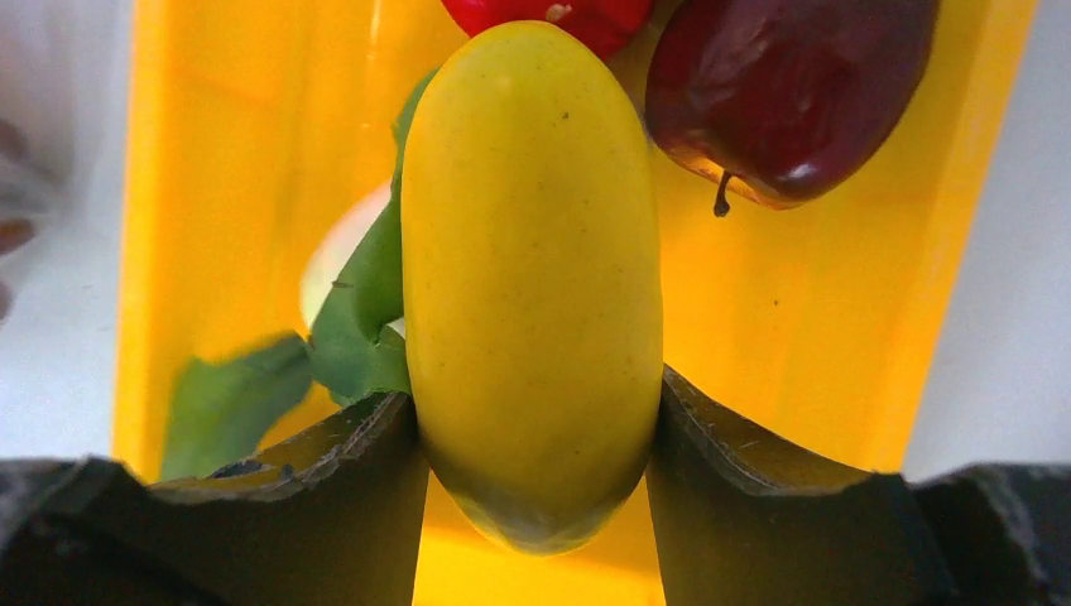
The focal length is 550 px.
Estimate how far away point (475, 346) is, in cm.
9.1
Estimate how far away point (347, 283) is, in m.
0.120
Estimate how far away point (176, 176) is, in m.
0.171
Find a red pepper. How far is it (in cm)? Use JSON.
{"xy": [596, 25], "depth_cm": 17.7}
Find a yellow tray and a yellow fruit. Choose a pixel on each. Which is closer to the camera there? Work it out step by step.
Yellow tray: at (808, 289), depth ≈ 20.4 cm
Yellow fruit: at (533, 293), depth ≈ 8.8 cm
Comparison: 8.8 < 20.4
Closer to the camera: yellow fruit
